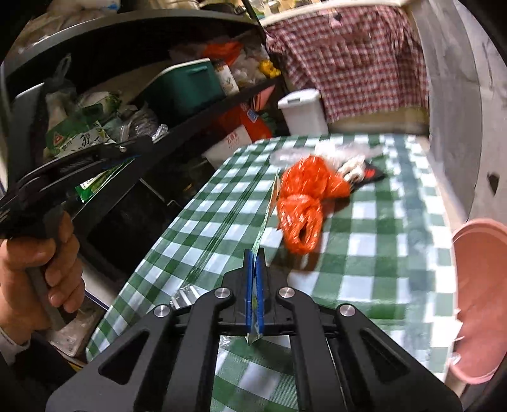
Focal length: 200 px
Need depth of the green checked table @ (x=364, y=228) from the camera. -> 0.214 meters
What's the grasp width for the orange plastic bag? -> 0.052 meters
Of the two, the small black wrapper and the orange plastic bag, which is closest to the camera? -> the orange plastic bag
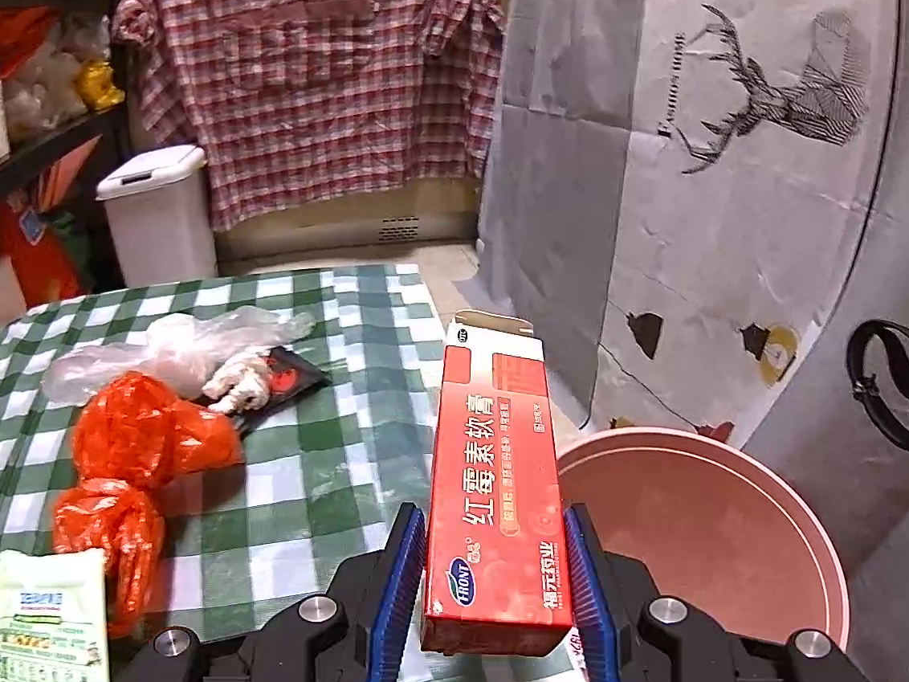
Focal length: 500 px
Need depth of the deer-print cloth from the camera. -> 0.371 meters
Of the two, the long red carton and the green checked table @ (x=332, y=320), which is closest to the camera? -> the long red carton
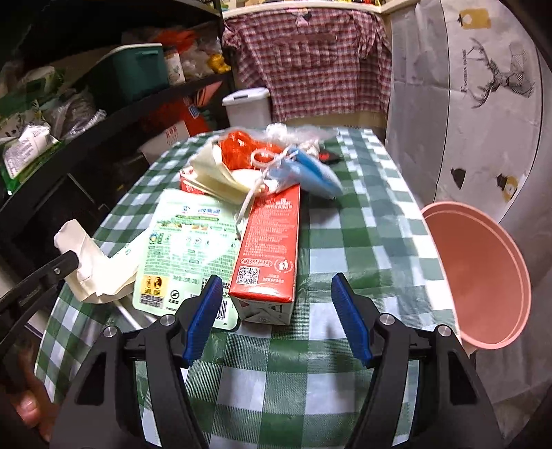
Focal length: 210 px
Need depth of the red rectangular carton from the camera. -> 0.141 meters
